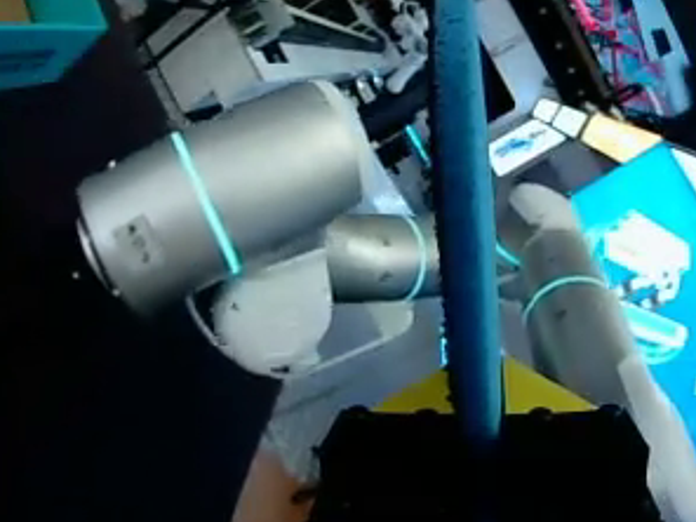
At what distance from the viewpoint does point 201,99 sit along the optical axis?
2.554 m

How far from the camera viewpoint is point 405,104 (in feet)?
10.875

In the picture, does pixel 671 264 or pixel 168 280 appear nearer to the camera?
pixel 168 280

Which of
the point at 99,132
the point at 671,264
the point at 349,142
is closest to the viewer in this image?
the point at 349,142

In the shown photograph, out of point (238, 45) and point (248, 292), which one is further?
point (238, 45)

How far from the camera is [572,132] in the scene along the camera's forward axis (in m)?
5.868

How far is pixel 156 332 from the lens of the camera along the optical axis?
703 millimetres

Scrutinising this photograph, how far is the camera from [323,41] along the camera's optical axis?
3887mm

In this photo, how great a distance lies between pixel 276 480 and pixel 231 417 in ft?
4.075

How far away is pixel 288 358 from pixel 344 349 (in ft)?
5.059

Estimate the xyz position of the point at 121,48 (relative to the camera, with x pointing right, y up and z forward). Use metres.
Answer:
(-0.494, 0.393, 0.885)

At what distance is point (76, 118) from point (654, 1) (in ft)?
21.492

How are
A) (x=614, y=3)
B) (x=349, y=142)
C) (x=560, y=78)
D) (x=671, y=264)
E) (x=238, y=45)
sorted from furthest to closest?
1. (x=560, y=78)
2. (x=614, y=3)
3. (x=238, y=45)
4. (x=671, y=264)
5. (x=349, y=142)

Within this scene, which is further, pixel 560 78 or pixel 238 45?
pixel 560 78

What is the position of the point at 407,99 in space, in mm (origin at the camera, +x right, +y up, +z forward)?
(397, 1117, 3325)

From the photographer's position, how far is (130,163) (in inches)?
11.06

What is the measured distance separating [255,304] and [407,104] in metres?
3.245

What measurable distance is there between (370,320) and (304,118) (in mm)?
1533

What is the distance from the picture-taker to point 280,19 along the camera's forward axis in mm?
2392

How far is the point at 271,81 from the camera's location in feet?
8.331

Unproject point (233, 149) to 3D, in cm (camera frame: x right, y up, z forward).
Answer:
(-6.9, 6.2, 28.2)

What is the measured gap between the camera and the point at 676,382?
1307mm

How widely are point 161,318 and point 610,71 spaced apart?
636.0 cm
